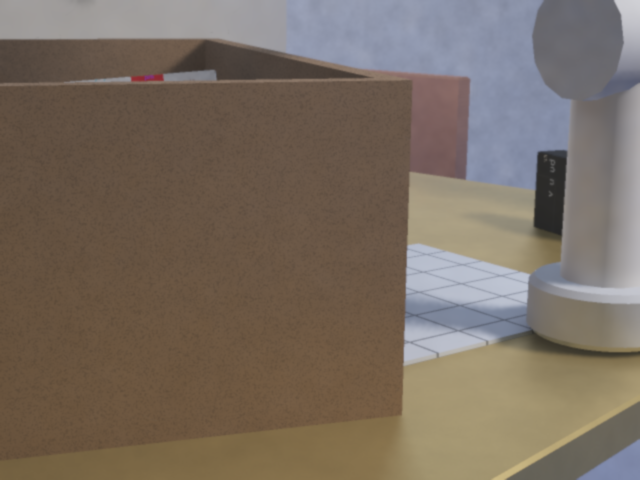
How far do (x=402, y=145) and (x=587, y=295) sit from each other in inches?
7.40

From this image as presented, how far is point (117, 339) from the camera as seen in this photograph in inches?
20.57

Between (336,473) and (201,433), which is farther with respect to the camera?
(201,433)

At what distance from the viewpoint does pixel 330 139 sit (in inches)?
21.03

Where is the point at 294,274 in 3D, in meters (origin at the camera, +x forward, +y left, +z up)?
(0.543, 0.012, -0.017)

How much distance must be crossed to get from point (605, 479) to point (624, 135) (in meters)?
1.900

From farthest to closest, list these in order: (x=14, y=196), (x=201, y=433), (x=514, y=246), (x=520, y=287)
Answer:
(x=514, y=246)
(x=520, y=287)
(x=201, y=433)
(x=14, y=196)

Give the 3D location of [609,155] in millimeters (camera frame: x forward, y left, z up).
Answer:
(665, -170, 50)

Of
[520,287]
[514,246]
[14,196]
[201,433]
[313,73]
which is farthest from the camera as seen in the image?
[514,246]

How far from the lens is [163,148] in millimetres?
510

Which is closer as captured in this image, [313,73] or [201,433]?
[201,433]

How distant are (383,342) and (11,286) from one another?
183 mm

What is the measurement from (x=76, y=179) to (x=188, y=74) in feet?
0.819

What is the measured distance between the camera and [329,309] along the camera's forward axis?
0.553m

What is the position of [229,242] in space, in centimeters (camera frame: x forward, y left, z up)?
(52.9, 4.2, -0.1)

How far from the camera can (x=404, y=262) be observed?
1.838 ft

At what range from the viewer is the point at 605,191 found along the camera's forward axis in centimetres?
67.0

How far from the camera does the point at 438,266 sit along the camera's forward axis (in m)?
0.873

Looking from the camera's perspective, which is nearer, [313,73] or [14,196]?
[14,196]

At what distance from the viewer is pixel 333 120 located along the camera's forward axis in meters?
0.533

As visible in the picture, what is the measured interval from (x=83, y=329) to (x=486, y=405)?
0.215 meters

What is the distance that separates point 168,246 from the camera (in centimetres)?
52.1

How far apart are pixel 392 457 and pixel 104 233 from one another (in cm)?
16.8
